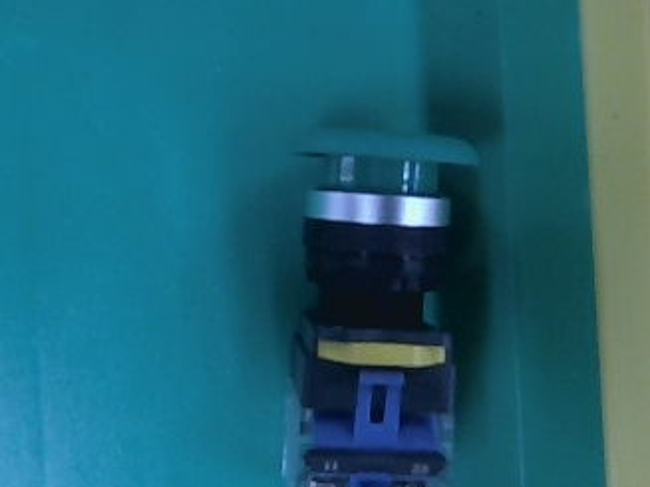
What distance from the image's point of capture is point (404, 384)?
174 millimetres

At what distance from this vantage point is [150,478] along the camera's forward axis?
0.682ft

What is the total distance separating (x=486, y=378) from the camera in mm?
212

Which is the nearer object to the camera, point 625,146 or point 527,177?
point 625,146

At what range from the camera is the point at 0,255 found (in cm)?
20.3

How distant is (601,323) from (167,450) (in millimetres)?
98

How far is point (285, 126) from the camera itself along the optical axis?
0.206 metres

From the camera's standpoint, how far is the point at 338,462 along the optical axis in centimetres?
17.4

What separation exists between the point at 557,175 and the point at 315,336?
0.063m

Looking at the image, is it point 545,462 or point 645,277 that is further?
point 545,462

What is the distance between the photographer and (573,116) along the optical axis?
0.186 meters

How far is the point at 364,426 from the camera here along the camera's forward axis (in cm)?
17.4

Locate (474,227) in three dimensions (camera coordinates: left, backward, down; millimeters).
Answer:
(-34, -210, -4)

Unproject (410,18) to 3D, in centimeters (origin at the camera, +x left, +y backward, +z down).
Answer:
(-1.9, -20.7, -5.1)

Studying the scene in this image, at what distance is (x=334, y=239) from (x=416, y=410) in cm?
3.6

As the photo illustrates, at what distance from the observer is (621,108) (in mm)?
182

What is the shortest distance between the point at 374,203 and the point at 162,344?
0.062m

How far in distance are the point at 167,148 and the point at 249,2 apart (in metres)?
0.037

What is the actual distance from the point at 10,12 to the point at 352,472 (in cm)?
12.1

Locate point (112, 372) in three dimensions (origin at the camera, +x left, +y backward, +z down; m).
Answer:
(0.047, -0.206, 0.028)

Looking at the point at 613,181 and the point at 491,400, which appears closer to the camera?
the point at 613,181
